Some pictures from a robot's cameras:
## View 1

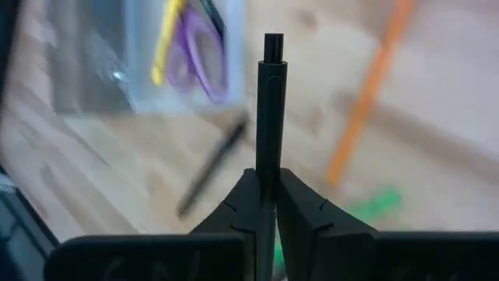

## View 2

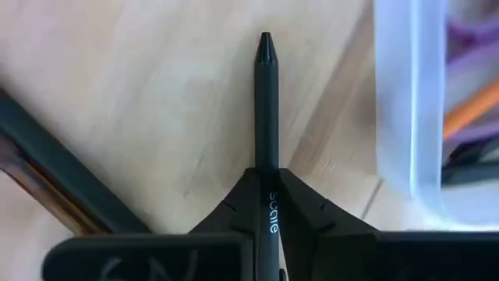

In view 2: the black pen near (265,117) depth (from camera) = 95 mm
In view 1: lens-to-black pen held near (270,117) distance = 91 mm
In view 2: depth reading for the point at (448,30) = 100 mm
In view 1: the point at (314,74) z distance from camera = 222 mm
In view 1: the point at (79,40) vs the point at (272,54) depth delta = 253 mm
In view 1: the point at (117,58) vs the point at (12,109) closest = The point at (117,58)
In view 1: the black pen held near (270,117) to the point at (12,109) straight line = 616 mm
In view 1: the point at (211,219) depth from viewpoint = 63 mm
